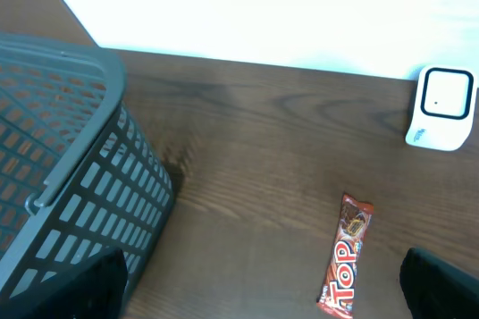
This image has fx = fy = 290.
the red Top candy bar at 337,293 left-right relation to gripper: right
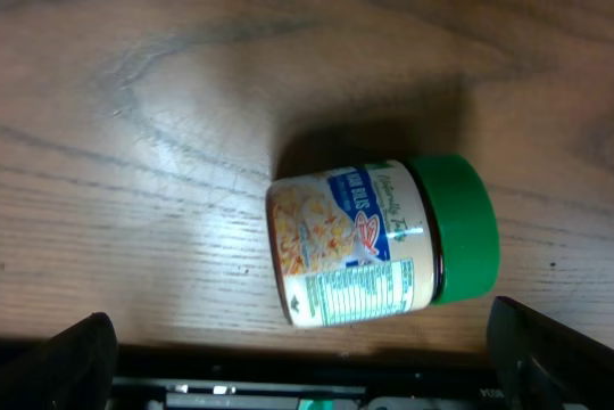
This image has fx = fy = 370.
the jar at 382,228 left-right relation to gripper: right
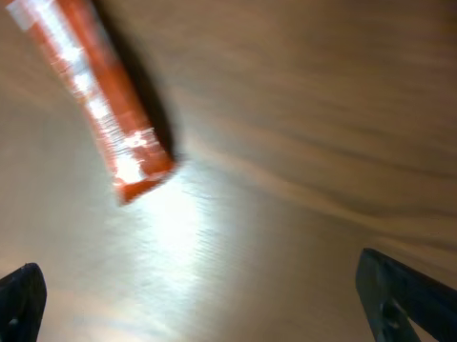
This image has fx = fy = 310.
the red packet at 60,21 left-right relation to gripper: left
